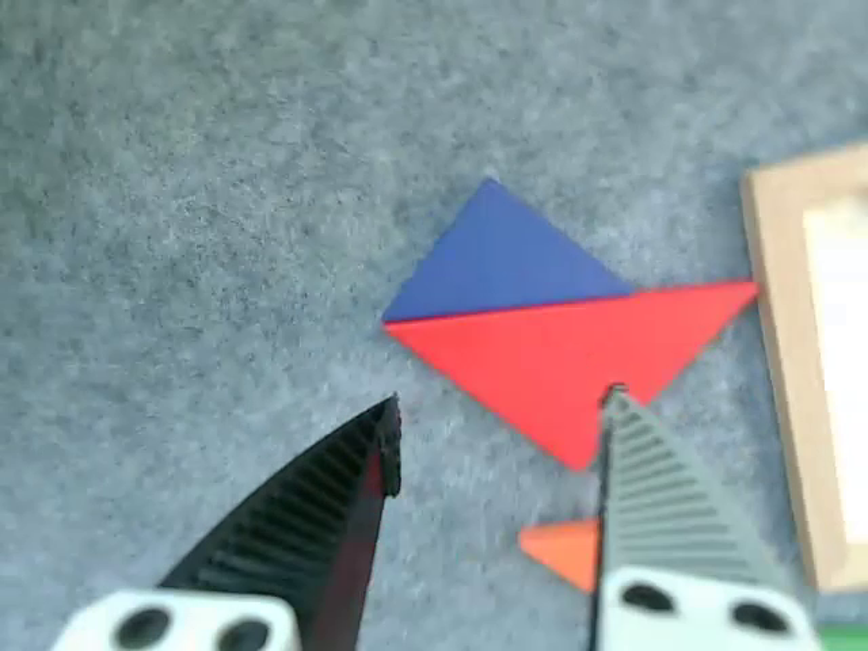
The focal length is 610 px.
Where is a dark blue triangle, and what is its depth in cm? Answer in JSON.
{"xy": [502, 258], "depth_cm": 15.7}
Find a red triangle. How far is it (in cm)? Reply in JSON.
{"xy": [540, 365], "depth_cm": 16.3}
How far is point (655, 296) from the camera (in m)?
0.155
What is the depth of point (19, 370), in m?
0.193
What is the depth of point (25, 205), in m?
0.177
